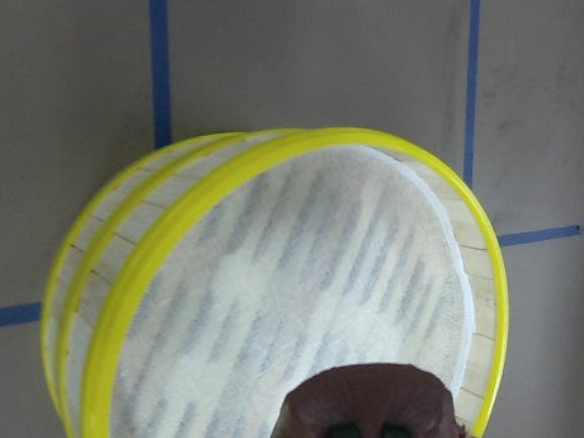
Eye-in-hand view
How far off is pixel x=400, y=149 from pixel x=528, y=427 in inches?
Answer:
15.6 inches.
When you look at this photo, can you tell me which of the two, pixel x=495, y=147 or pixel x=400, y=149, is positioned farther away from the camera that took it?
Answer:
Pixel x=495, y=147.
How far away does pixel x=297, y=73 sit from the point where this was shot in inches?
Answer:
14.5 inches.
